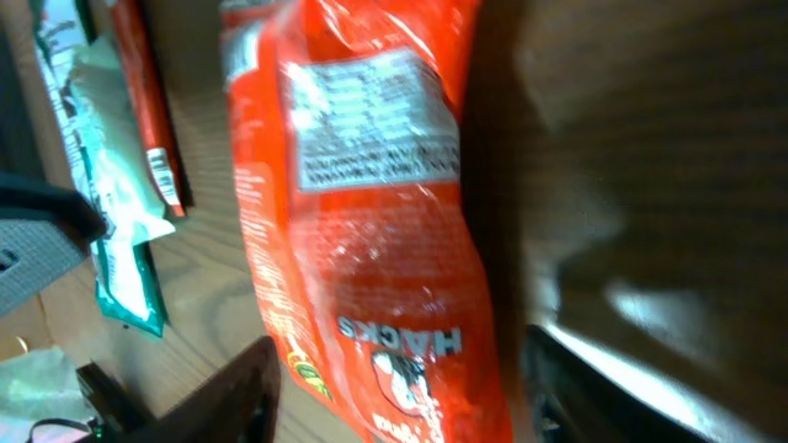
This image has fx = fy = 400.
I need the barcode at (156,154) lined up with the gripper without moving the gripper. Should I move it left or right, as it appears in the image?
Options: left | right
right
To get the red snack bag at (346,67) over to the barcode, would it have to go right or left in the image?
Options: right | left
left
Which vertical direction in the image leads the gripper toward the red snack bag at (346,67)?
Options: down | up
up
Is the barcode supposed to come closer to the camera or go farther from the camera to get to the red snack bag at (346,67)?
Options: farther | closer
closer
